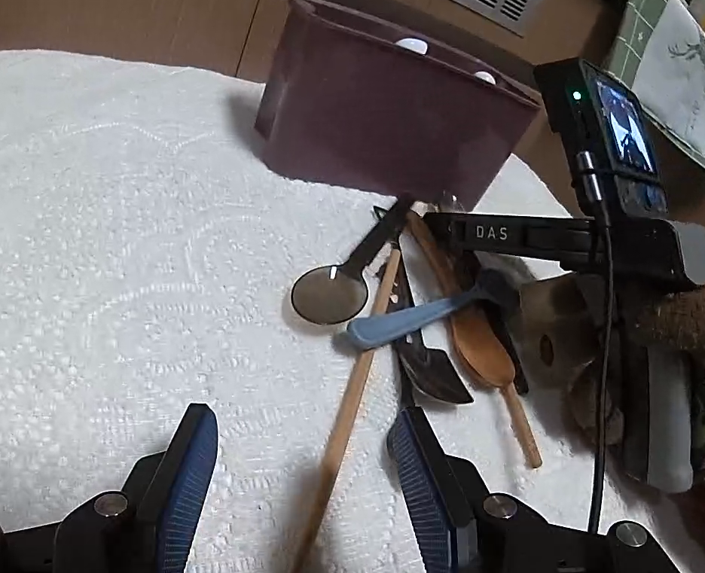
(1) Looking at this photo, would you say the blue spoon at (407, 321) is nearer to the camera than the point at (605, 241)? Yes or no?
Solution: no
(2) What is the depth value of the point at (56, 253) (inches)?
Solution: approximately 6.8 inches
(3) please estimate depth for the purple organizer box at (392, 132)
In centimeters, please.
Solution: approximately 28.7 centimeters
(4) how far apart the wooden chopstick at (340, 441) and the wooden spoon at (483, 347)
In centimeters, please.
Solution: approximately 9.9 centimeters
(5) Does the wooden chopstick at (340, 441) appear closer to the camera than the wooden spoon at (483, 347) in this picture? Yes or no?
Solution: yes
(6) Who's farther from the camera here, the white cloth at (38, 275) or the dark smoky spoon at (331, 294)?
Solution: the dark smoky spoon
